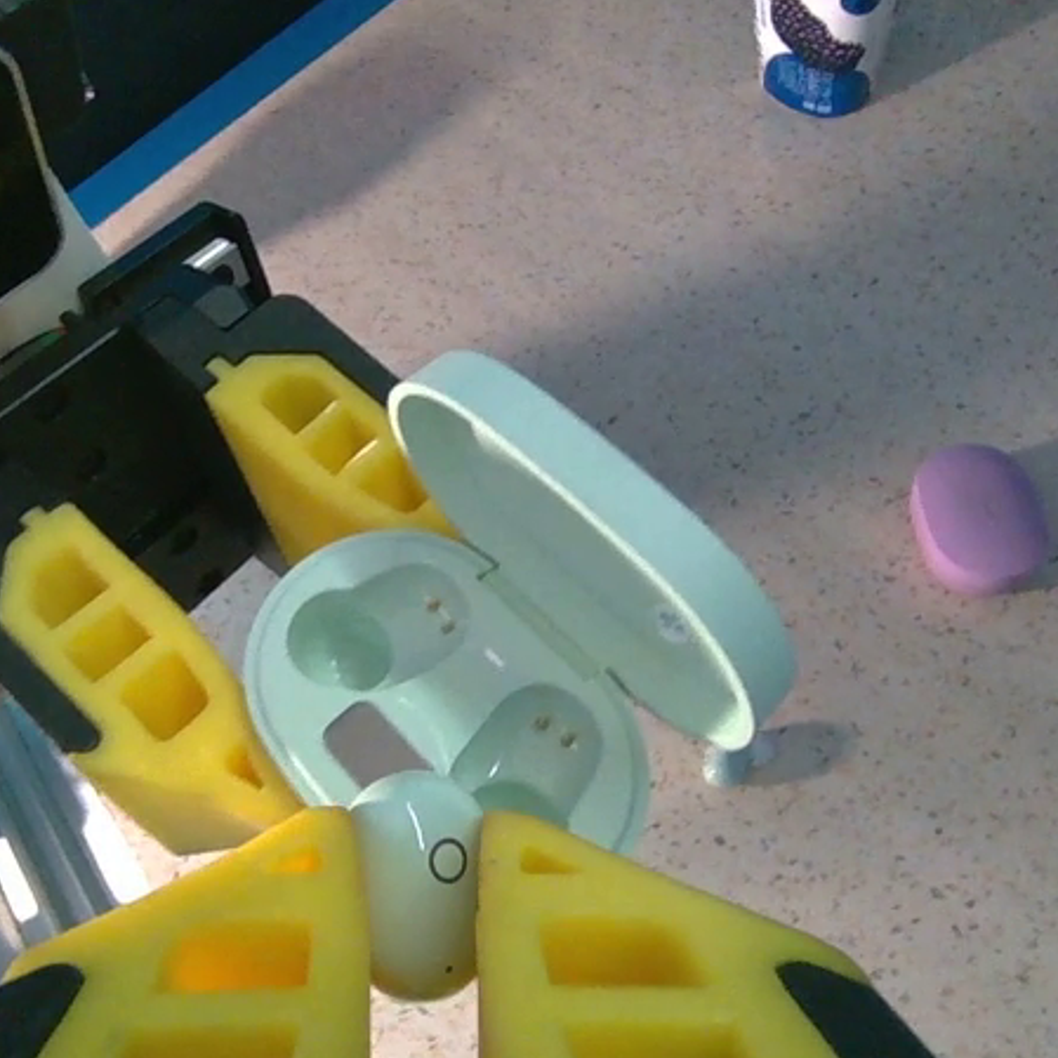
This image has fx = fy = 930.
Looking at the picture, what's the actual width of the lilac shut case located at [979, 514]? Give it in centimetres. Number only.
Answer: 4.5
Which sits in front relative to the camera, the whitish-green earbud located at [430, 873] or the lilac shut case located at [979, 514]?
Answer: whitish-green earbud
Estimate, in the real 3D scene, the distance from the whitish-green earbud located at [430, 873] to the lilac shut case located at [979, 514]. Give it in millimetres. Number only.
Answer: 335
